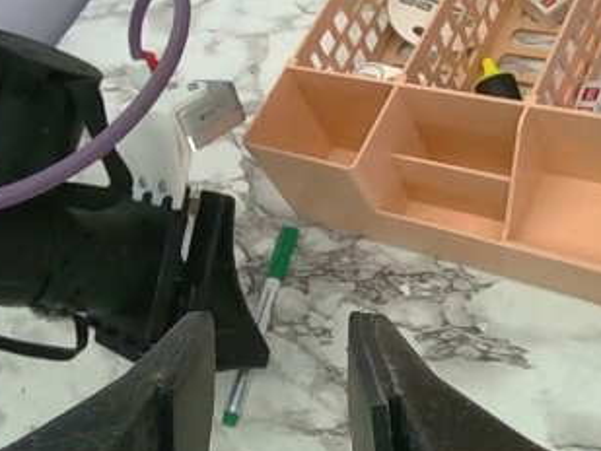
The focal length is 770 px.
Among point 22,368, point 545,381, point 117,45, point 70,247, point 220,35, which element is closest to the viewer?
point 70,247

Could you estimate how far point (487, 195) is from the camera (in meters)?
0.44

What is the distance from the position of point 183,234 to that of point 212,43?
0.32m

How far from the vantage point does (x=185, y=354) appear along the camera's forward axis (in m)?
0.12

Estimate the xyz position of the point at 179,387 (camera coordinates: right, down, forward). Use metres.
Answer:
(-0.016, 0.022, 0.104)

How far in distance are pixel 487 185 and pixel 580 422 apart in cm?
13.8

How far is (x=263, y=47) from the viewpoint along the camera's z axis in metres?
0.65

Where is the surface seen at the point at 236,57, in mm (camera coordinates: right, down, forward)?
(-55, -143, 656)

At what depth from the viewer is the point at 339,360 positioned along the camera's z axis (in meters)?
0.47

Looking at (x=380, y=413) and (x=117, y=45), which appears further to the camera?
(x=117, y=45)

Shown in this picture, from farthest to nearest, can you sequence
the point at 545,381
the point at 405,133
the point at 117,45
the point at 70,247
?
the point at 117,45 → the point at 405,133 → the point at 545,381 → the point at 70,247

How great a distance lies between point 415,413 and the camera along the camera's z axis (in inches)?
3.64

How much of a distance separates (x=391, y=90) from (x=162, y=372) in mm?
357

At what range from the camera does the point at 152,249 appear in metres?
0.40

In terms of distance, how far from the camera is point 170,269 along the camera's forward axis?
40.0cm

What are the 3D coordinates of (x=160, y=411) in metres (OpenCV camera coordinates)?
(-0.017, 0.023, 0.096)

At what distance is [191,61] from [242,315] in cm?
30.4

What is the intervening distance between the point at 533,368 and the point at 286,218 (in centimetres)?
20.3

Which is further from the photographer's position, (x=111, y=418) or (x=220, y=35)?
(x=220, y=35)

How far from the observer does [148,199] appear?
1.357ft

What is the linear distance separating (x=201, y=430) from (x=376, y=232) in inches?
14.82

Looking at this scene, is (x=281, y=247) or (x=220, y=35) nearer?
(x=281, y=247)

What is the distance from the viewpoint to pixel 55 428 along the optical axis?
9.1 cm
